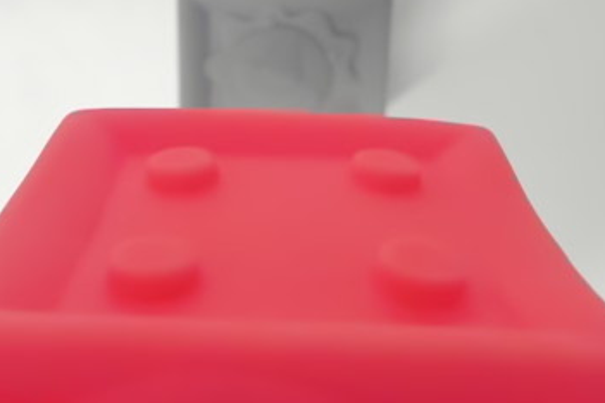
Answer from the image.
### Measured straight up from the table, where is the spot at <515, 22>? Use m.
It's 0.000 m up.

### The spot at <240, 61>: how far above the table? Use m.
It's 0.050 m up.

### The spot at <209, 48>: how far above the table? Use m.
Its height is 0.050 m.

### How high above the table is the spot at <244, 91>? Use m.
Its height is 0.050 m.

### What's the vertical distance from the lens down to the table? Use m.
It's 0.270 m up.

